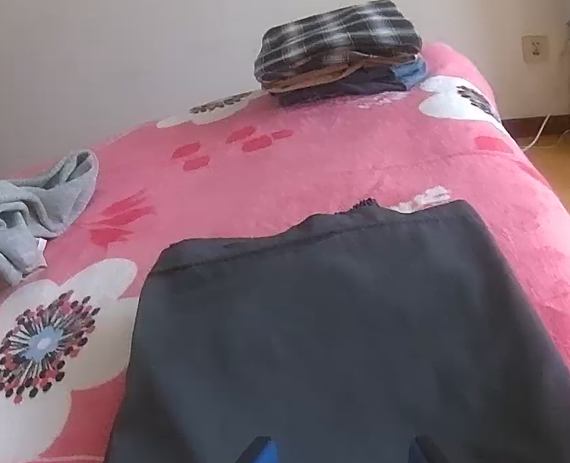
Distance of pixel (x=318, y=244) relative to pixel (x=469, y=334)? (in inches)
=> 4.5 inches
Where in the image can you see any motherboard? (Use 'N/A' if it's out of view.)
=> N/A
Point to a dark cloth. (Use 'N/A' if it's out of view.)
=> (x=349, y=352)
